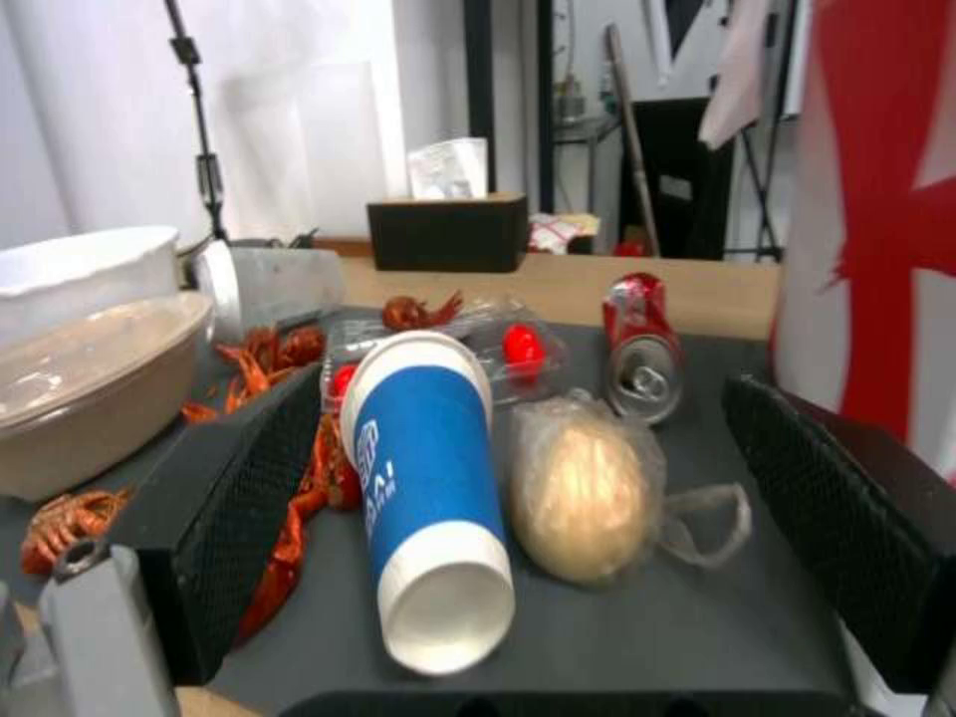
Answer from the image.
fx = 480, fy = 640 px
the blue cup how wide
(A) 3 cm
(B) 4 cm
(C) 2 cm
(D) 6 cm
D
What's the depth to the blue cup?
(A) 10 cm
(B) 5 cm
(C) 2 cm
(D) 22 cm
D
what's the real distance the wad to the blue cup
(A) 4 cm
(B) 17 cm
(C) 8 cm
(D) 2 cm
C
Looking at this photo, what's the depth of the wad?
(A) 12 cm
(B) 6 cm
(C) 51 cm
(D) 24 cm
D
